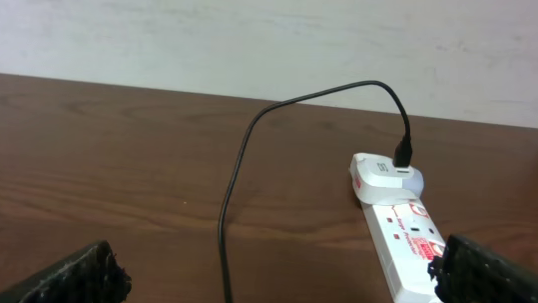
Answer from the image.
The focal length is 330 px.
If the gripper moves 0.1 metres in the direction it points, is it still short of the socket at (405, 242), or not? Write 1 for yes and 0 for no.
1
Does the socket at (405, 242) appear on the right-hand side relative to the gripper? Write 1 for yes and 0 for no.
1
